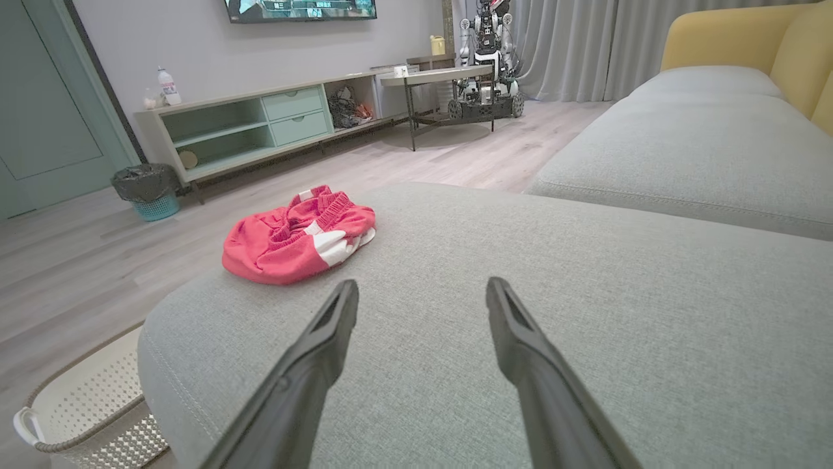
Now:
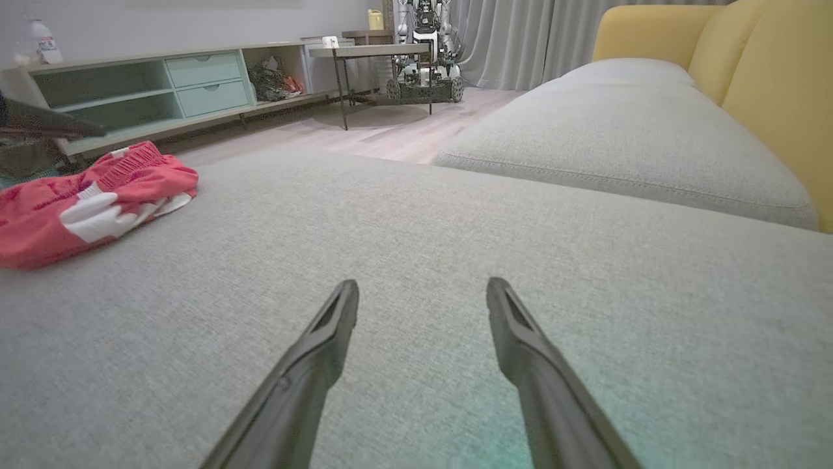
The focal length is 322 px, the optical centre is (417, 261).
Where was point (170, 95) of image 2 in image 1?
[265, 127]
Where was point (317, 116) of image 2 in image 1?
[385, 139]
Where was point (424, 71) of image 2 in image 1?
[485, 90]
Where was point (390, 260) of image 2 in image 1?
[566, 282]
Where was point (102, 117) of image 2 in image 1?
[209, 148]
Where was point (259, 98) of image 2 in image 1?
[335, 125]
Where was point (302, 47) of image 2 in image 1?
[373, 77]
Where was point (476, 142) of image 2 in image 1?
[574, 171]
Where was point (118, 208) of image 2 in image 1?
[345, 241]
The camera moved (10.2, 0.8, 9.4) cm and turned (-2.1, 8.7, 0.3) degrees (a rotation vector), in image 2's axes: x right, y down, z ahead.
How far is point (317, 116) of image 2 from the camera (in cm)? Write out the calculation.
In image 1: (385, 139)
Lens distortion: small
Corrected for the turn = (385, 139) rotated by (2.1, -8.7, -0.3) degrees = (333, 122)
Parallax in x = 333 − 317 = 16 px
Pixels from centre = 333 − 417 = -84 px
Depth = (focal length × move right − pixels from centre × move ahead) ÷ parallax = (322 × 10.2 − (-84) × 9.4) ÷ 16 = (3284.4 − (-789.6)) ÷ 16 = 4074 ÷ 16 = 254.6 cm
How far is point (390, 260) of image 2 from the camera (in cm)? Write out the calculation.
In image 1: (566, 282)
Lens distortion: small
Corrected for the turn = (566, 282) rotated by (2.1, -8.7, -0.3) degrees = (510, 269)
Parallax in x = 510 − 390 = 120 px
Pixels from centre = 510 − 417 = 93 px
Depth = (focal length × move right − pixels from centre × move ahead) ÷ parallax = (322 × 10.2 − 93 × 9.4) ÷ 120 = (3284.4 − 874.2) ÷ 120 = 2410.2 ÷ 120 = 20.1 cm
